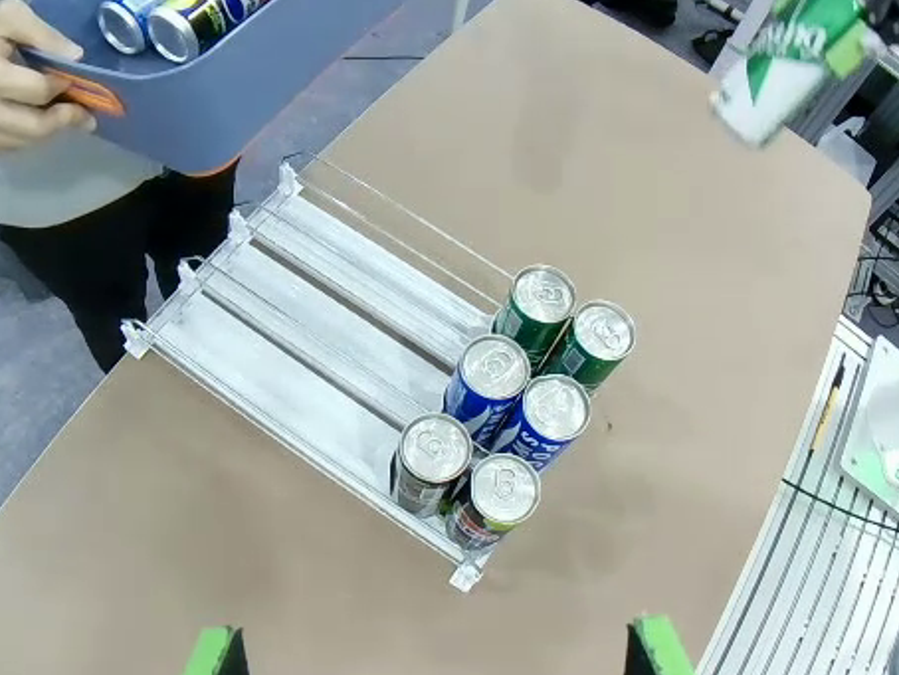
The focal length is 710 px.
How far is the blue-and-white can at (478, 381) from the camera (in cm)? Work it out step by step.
True span ≈ 4.8 cm
Opposite edges: (456, 368), (514, 403)
Apparent span = √((514 − 456)² + (403 − 368)²) = 68 px
Distance = focal length × true span ÷ apparent span = 710 × 4.8 ÷ 68 = 50.1 cm
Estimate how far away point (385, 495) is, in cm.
60.2
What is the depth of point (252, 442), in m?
0.61
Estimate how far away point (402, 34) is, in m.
2.07
